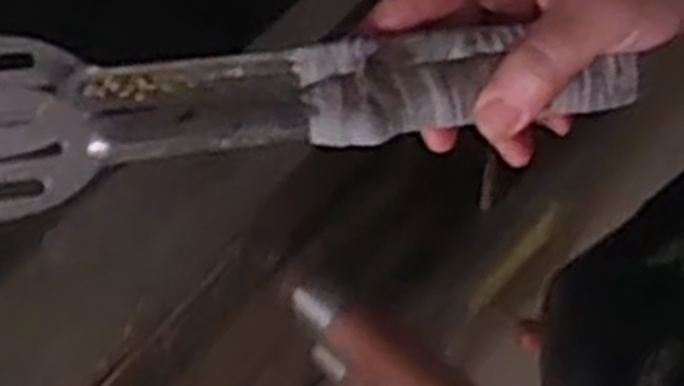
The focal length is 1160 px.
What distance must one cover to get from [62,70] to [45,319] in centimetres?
12.4

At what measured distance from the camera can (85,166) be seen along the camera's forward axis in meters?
0.35

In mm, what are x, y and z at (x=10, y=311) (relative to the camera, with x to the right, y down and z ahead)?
(-133, 48, 469)

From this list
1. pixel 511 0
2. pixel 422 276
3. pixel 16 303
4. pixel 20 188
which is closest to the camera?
pixel 20 188

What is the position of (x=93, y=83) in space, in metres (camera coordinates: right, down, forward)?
(-0.085, -0.037, 0.399)

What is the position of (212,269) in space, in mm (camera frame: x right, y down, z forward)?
(-56, 33, 507)

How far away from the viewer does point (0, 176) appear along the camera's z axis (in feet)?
1.14

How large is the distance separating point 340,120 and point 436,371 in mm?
238

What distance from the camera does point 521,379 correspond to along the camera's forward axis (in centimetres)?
112.8

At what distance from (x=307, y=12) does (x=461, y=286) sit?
62.7 centimetres

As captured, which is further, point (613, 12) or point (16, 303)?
point (16, 303)

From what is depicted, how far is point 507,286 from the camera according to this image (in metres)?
1.12

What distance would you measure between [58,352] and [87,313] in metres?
0.02

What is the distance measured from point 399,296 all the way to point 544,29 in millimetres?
763

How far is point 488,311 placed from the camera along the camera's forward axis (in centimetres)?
113.0

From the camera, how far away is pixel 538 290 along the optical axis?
1.13 m

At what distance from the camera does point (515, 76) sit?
0.38m

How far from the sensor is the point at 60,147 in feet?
1.15

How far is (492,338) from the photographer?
113.0 centimetres

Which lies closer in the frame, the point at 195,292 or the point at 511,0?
the point at 511,0

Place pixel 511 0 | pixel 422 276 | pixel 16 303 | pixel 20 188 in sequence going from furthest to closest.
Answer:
pixel 422 276 → pixel 16 303 → pixel 511 0 → pixel 20 188

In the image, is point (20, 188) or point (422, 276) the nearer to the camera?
point (20, 188)

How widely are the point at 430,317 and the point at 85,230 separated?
2.249ft
